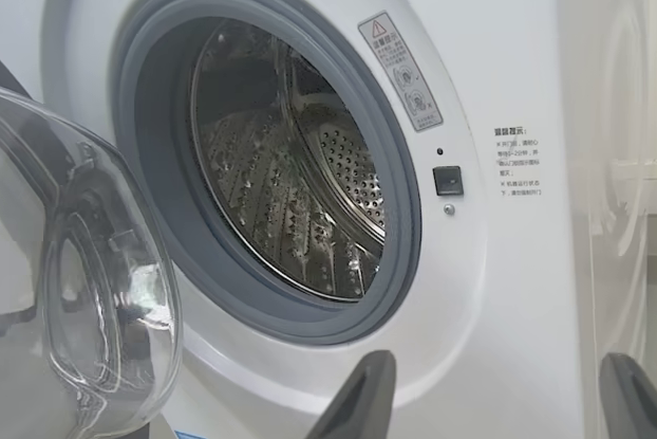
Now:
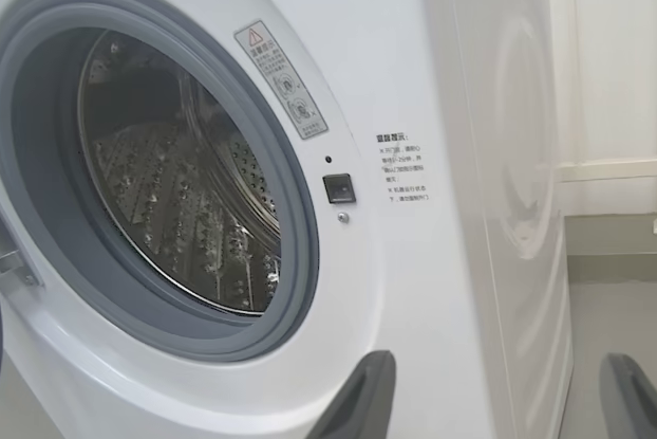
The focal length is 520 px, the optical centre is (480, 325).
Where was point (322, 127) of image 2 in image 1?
[437, 119]
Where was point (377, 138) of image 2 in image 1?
[495, 131]
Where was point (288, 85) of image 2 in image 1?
[407, 77]
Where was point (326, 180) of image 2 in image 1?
[436, 172]
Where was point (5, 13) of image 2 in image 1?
[137, 1]
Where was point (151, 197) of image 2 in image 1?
[246, 183]
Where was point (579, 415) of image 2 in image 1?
hidden
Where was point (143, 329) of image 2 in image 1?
[241, 309]
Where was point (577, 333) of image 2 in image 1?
[648, 335]
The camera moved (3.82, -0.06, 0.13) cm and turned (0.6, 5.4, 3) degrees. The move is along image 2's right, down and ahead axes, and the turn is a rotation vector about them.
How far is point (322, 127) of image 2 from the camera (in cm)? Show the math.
Match in image 1: (437, 119)
Lens distortion: small
Corrected for the turn = (437, 119) rotated by (-0.6, -5.4, -3) degrees = (377, 126)
Shift in x = 377 - 322 = 55 px
Pixels from centre = 377 - 480 = -103 px
Depth = (focal length · move right - pixels from centre · move ahead) / shift = (520 · 3.82 - (-103) · 0.13) / 55 = (1986.4 - (-13.39)) / 55 = 1999.79 / 55 = 36.4 cm
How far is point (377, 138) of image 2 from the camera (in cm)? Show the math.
Match in image 1: (495, 131)
Lens distortion: small
Corrected for the turn = (495, 131) rotated by (-0.6, -5.4, -3) degrees = (436, 137)
Shift in x = 436 - 377 = 59 px
Pixels from centre = 436 - 480 = -44 px
Depth = (focal length · move right - pixels from centre · move ahead) / shift = (520 · 3.82 - (-44) · 0.13) / 59 = (1986.4 - (-5.72)) / 59 = 1992.12 / 59 = 33.8 cm
